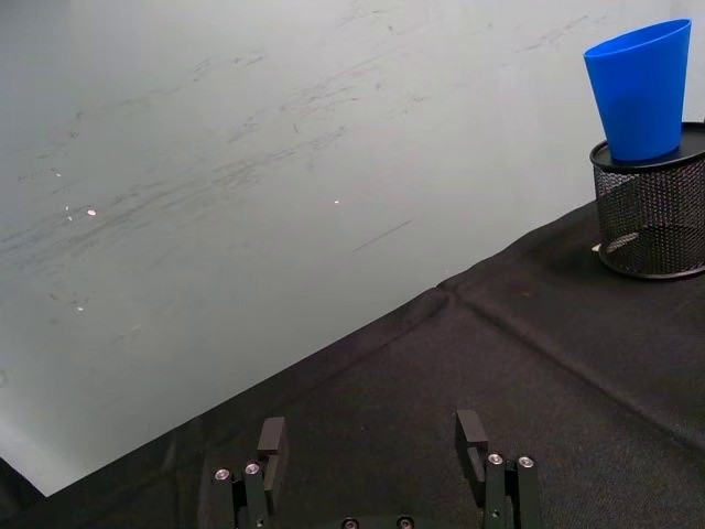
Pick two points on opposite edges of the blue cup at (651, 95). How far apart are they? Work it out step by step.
True span ≈ 9.6 cm
Opposite edges: (635, 30), (667, 155)
Span in pixels = sqrt((667 - 635)^2 + (155 - 30)^2) = 129 px
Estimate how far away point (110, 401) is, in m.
0.65
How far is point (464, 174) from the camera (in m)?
0.76
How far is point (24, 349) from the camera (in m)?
0.59
